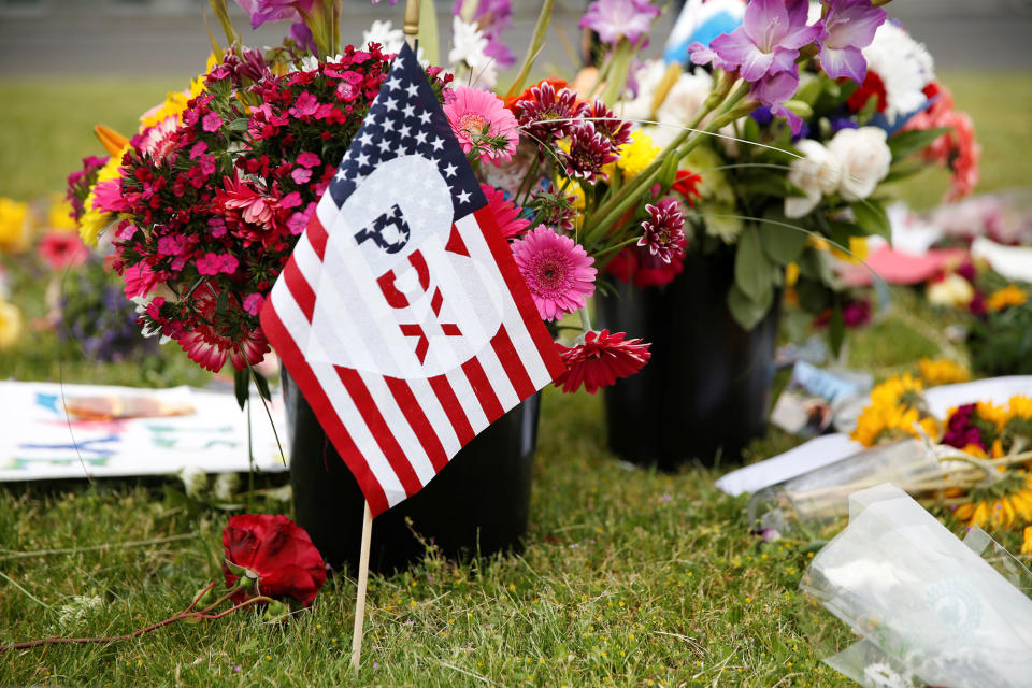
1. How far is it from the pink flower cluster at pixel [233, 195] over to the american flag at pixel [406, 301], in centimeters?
17.3 centimetres
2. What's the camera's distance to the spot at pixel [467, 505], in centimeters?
124.9 centimetres
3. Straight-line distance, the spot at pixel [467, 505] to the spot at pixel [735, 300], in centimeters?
44.5 centimetres
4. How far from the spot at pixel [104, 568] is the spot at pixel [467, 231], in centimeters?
54.3 centimetres
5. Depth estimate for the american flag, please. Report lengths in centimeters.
106.2 centimetres
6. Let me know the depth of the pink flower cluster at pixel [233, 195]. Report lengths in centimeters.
107.9 centimetres
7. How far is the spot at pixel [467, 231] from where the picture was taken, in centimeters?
106.4 centimetres
